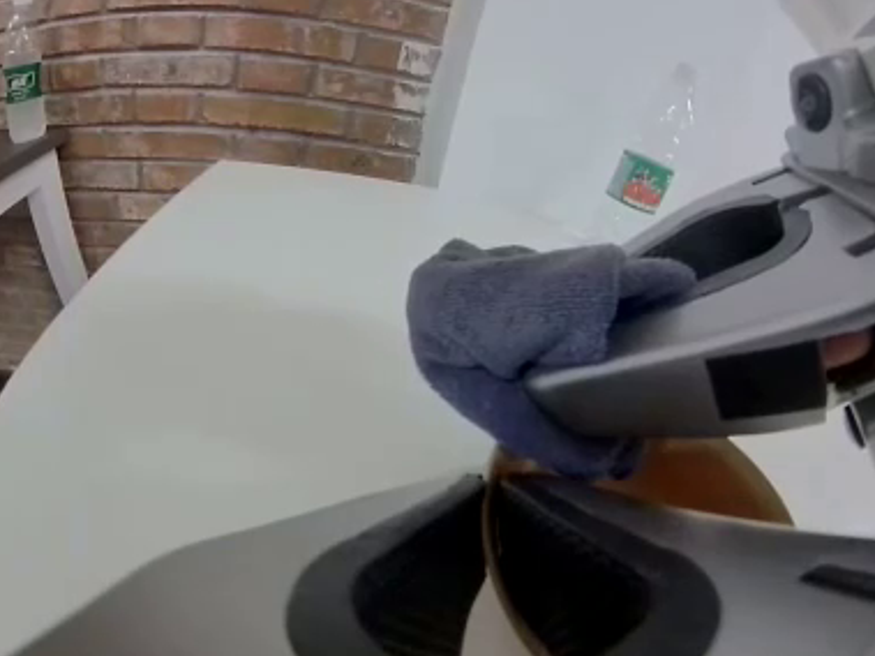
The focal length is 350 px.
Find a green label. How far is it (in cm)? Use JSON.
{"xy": [638, 185], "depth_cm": 33.4}
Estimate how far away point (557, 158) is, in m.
0.409
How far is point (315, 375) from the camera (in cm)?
16.0
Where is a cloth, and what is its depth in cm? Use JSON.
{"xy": [490, 315], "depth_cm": 8.3}
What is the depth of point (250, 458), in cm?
11.8
